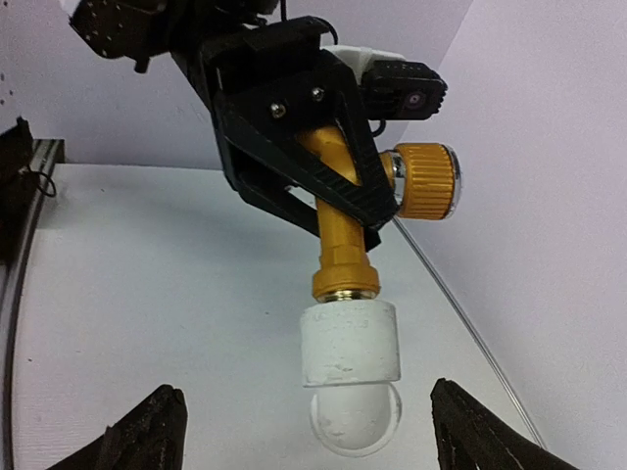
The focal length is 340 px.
**my fingertips and the knob, less than 20 cm apart? Reply YES or NO.**
YES

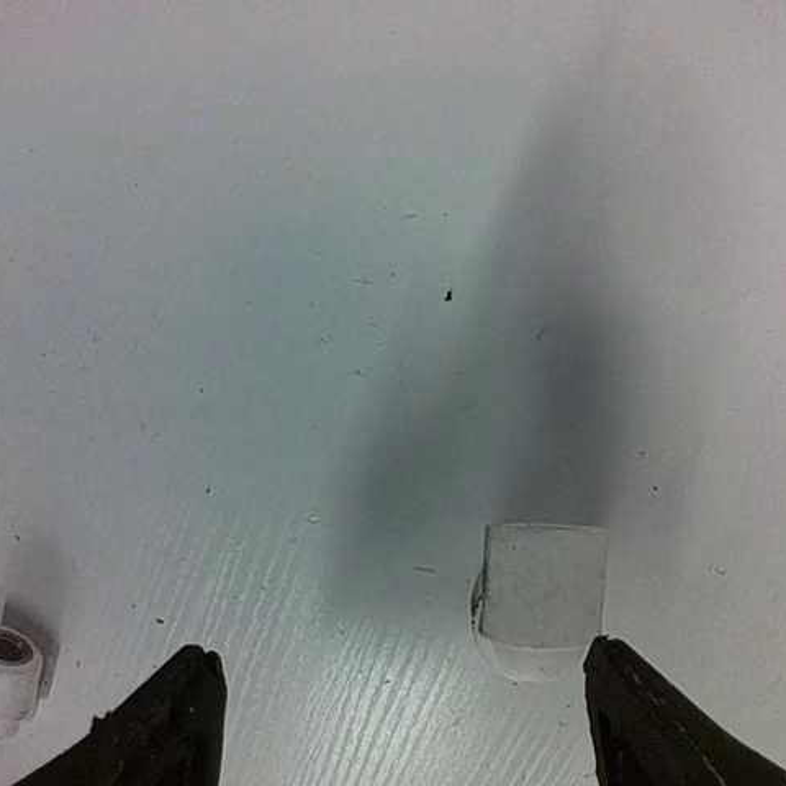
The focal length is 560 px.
**my fingertips and the white fitting located at column 544, row 593, less than 10 cm apart? Reply YES or NO.**
YES

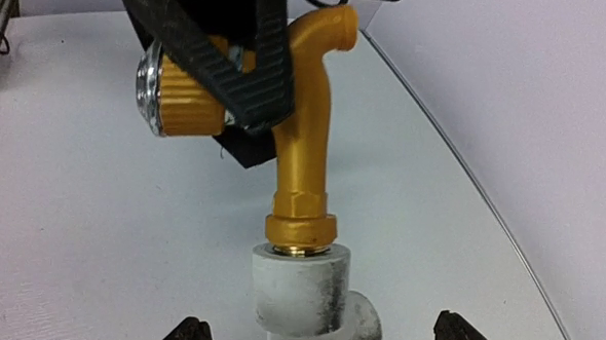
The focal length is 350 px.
**my fingertips and the white elbow fitting located at column 308, row 307, less than 5 cm apart? Reply YES or NO.**
YES

